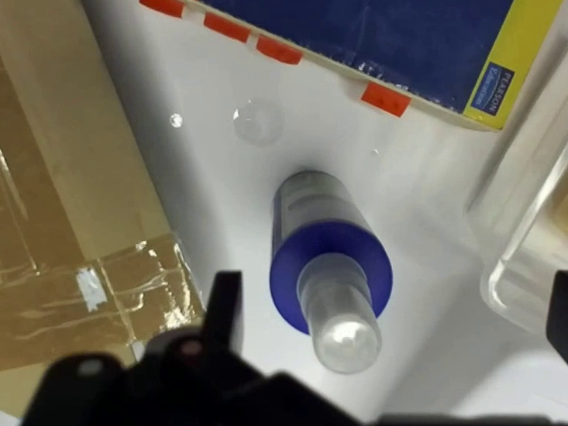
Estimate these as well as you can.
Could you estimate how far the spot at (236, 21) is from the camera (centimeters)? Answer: 30.0 cm
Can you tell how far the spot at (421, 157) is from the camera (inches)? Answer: 14.2 in
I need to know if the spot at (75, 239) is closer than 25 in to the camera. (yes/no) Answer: yes
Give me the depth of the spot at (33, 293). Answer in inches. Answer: 12.1 in
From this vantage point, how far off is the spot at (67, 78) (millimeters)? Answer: 283 mm
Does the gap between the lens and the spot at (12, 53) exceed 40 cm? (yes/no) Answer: no
